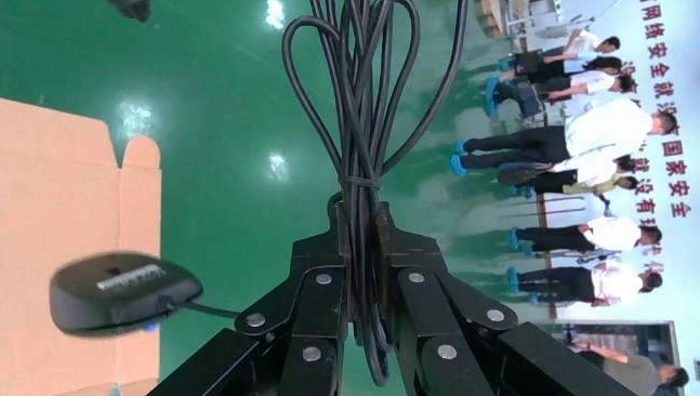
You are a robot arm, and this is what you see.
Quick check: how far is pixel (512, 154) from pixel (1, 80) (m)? 3.109
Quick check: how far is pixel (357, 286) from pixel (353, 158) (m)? 0.038
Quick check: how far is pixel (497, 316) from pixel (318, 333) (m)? 0.039
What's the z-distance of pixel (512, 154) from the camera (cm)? 322.8
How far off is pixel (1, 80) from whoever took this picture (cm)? 48.7
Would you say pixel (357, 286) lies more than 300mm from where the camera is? No.
